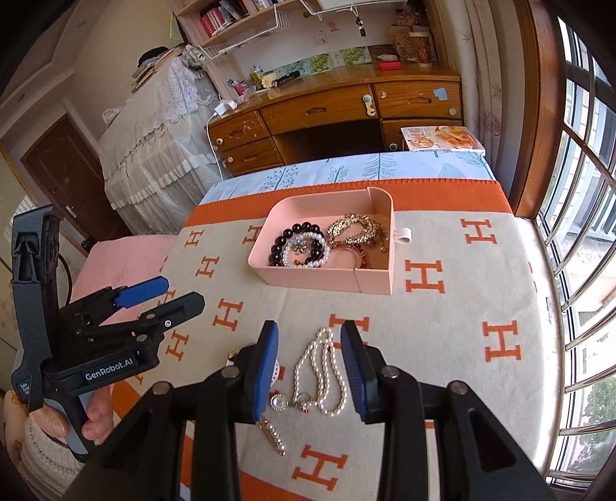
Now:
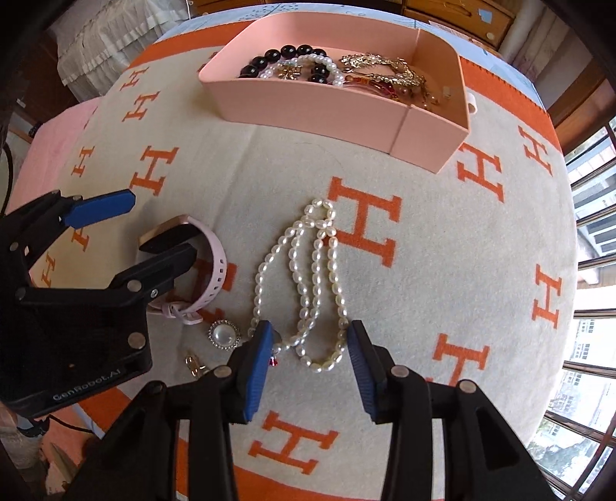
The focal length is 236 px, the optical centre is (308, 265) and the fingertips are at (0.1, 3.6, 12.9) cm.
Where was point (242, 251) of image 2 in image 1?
[287, 359]
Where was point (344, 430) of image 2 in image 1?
[352, 454]
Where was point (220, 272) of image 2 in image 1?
[276, 370]
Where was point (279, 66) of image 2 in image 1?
[294, 241]
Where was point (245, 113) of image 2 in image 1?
[279, 281]
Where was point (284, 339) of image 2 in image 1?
[312, 400]
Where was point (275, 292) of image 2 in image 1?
[305, 377]
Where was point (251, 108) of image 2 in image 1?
[282, 279]
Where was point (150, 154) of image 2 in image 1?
[224, 304]
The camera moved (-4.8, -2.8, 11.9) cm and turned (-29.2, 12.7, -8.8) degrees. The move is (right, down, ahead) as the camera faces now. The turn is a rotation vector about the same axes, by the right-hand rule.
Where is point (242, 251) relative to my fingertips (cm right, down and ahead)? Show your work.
Same point in image 1: (287, 359)
Lens distortion: too large to triangulate
Estimated depth ≈ 13.8 cm
Right of the camera ≈ -4.0 cm
Down from the camera ≈ -0.9 cm
Offset = (right, down, depth) - fingertips = (-4.0, -0.9, 13.8) - (0.1, 3.6, 12.9) = (-4.1, -4.5, 0.9) cm
Would the fingertips close on that exact spot? no
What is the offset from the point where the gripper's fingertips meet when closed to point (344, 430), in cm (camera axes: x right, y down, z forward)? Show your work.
Same point in image 1: (352, 454)
Lens distortion: too large to triangulate
Estimated depth ≈ 11.9 cm
Right of the camera ≈ 2.2 cm
Down from the camera ≈ 10.2 cm
Offset = (right, down, depth) - fingertips = (2.2, 10.2, 11.9) - (0.1, 3.6, 12.9) = (2.1, 6.6, -1.0) cm
Would the fingertips close on that exact spot? no
